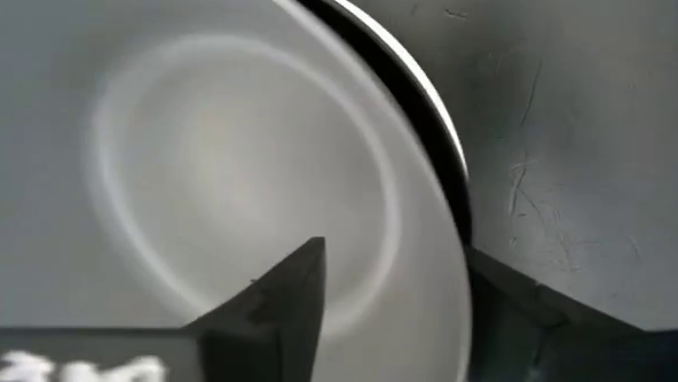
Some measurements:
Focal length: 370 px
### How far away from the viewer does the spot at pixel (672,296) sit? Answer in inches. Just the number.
6.2

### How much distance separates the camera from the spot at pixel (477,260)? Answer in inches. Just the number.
3.4

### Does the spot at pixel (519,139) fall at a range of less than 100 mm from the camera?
No

